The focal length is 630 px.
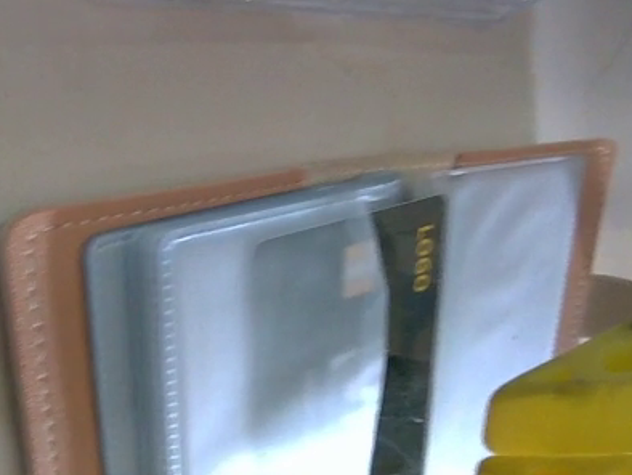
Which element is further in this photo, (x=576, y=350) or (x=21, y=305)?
(x=576, y=350)

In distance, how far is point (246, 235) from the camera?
106 millimetres

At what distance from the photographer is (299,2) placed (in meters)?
0.119

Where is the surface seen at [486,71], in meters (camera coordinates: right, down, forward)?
(0.041, -0.040, 0.162)

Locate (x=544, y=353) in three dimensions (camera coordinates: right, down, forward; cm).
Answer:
(6.6, 3.4, 18.9)

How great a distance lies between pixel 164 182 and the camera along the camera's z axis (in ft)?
0.354

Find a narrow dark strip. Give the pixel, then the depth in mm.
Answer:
[406,360], 144 mm

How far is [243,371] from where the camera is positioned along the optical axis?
111mm

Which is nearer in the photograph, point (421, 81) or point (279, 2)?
point (279, 2)

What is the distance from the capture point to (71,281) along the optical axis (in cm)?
9.4

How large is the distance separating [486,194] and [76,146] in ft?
0.323

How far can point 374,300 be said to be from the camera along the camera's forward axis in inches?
5.19

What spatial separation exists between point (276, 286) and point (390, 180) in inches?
1.60

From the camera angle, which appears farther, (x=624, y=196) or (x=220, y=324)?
(x=624, y=196)

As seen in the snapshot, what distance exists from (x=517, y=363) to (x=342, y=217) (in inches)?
3.46

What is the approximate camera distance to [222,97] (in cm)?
11.2

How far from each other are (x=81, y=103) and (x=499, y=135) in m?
0.114

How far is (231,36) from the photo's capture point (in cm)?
11.0
